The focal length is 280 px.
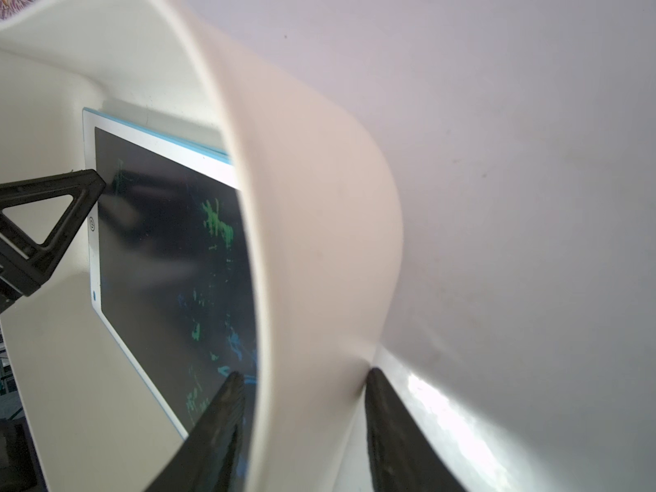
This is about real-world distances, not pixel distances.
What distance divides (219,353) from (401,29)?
0.154 meters

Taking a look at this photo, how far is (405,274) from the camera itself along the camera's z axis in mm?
102

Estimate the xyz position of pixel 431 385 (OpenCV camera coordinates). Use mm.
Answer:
(36, 46, 103)

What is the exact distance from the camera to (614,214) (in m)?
0.072

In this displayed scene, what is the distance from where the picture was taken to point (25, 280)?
145 mm

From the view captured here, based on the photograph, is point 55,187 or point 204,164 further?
point 55,187

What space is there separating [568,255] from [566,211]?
0.035 feet

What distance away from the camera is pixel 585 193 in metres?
0.074

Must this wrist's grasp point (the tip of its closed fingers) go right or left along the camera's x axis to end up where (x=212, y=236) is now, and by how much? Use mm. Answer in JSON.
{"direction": "left", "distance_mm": 49}

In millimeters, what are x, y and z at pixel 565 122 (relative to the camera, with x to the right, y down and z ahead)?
(58, -29, 74)

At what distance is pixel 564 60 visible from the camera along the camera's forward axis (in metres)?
0.072

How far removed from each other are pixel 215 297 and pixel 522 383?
127 mm

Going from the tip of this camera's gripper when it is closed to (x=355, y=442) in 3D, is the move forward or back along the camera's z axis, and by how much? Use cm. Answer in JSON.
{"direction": "forward", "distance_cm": 2.3}

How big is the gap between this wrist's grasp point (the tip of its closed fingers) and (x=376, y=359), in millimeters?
33

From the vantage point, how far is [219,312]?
0.456 ft

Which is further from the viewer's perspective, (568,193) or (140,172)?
(140,172)

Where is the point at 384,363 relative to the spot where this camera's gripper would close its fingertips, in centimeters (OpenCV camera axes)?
(3.1, -0.5, 1.5)

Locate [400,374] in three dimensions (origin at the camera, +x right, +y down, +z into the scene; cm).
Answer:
(2.7, 4.5, 10.9)

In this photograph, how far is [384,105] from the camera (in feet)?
0.312

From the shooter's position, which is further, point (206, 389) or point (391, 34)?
point (206, 389)

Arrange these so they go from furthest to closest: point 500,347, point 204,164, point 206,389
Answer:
point 206,389
point 204,164
point 500,347

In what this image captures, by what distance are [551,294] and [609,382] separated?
23mm

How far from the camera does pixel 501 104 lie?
8.0 cm

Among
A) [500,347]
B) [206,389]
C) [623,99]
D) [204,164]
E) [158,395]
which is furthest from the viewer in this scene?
[158,395]

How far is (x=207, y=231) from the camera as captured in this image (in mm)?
132

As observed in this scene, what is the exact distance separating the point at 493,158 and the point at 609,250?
0.033 metres

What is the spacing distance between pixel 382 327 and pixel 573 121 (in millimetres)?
78
